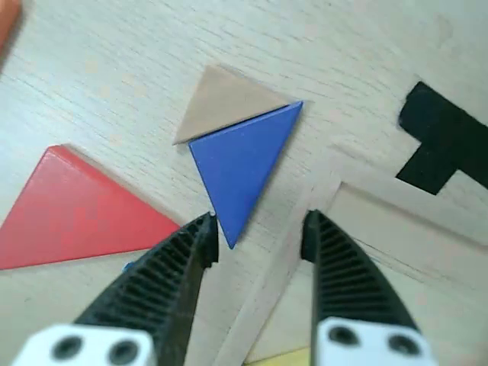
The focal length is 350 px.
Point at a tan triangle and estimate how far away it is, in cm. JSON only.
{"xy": [224, 100], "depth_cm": 14.0}
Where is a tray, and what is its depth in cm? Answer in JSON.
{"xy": [284, 256], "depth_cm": 15.0}
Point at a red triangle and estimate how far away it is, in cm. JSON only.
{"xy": [75, 207], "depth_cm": 15.0}
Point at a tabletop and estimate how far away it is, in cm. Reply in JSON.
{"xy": [114, 69], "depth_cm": 14.3}
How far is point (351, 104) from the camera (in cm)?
14.1
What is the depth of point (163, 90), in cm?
14.4
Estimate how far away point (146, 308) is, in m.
0.09
